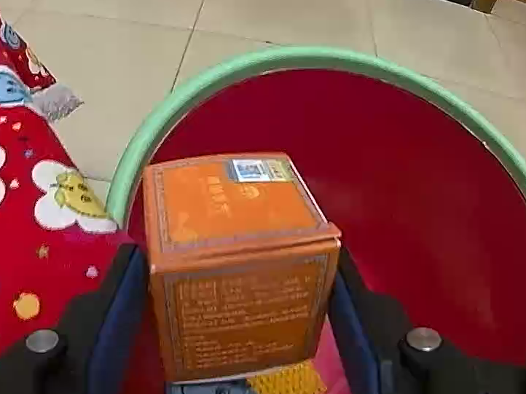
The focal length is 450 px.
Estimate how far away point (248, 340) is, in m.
0.109
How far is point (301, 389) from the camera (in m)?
0.332
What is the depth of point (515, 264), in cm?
21.9
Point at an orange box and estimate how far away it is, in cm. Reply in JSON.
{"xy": [243, 251], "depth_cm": 9.4}
